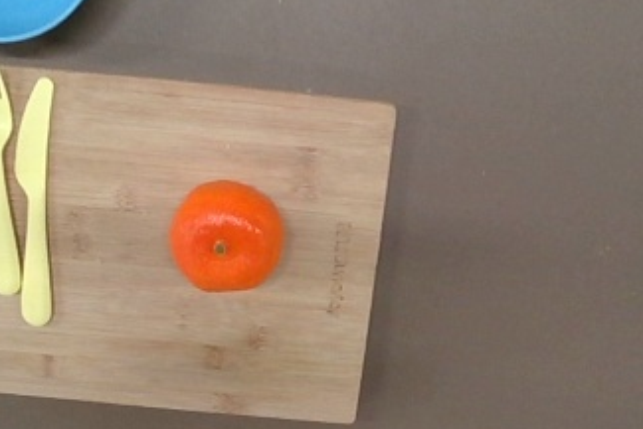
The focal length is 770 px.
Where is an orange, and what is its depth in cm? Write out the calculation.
Location: (228, 230)
Opposite edges: (171, 236), (283, 236)
Apparent size = 283 - 171 = 112 px
True size ≈ 7.3 cm
Depth = focal length · true size / apparent size = 770 · 7.3 / 112 = 50.2 cm
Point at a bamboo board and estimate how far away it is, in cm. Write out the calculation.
Location: (135, 339)
Opposite edges: (130, 405), (162, 82)
Apparent size = √((162 - 130)² + (405 - 82)²) = 325 px
True size ≈ 23.9 cm
Depth = focal length · true size / apparent size = 770 · 23.9 / 325 = 56.6 cm
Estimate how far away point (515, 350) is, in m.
0.58
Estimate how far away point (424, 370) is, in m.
0.58
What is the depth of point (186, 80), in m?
0.53
